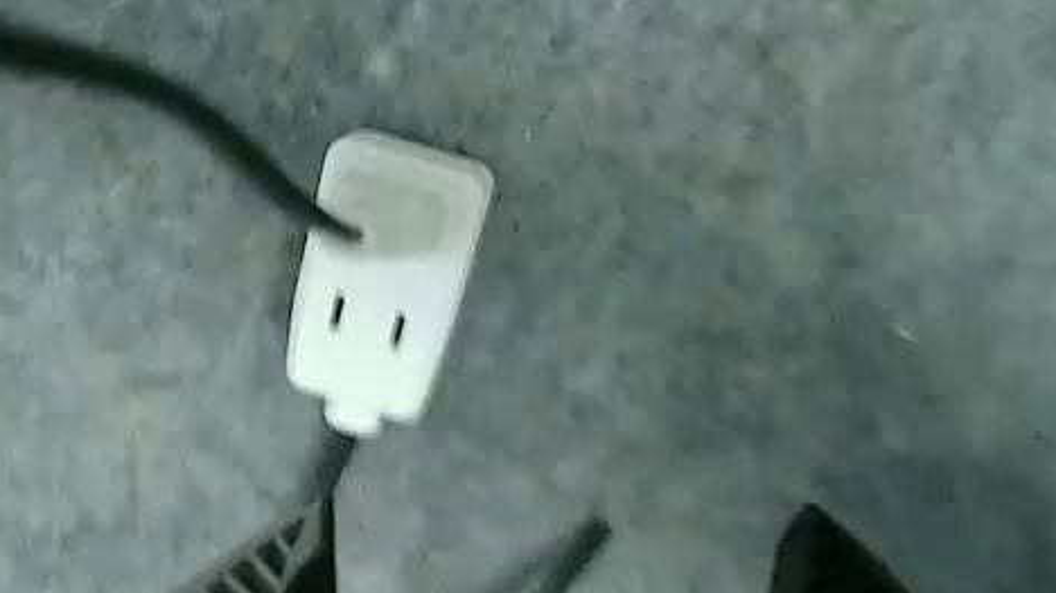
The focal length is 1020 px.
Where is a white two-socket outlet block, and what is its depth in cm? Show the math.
Position in the image: (375, 301)
Opposite edges: (300, 266), (457, 309)
Span in the image = √((457 - 300)² + (309 - 266)²) = 163 px
True span ≈ 3.1 cm
Distance = focal length · true span / span in the image = 1020 · 3.1 / 163 = 19.4 cm
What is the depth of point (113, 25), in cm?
19.4
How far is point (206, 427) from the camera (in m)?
0.220
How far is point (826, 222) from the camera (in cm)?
19.3
